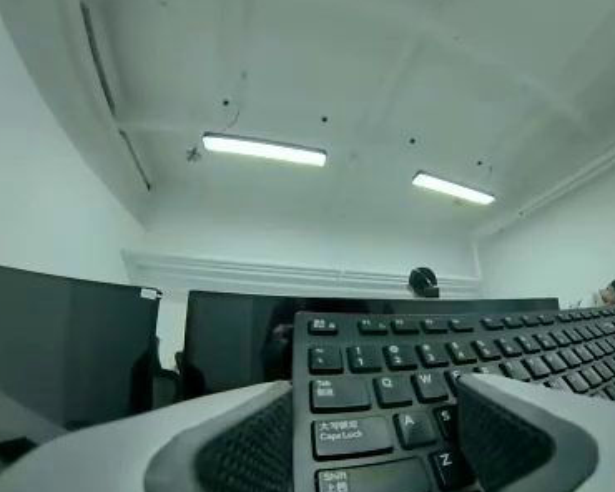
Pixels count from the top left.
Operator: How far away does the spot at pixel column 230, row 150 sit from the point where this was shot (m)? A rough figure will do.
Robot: 2.4
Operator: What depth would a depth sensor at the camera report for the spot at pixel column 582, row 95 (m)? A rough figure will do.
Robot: 1.5
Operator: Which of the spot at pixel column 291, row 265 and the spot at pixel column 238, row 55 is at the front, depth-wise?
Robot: spot at pixel column 238, row 55
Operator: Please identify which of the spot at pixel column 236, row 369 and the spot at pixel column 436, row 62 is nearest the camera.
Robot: spot at pixel column 236, row 369
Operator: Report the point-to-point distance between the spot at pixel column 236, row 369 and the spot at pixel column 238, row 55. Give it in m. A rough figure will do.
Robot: 2.7
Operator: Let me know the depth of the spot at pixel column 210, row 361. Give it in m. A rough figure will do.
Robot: 0.3
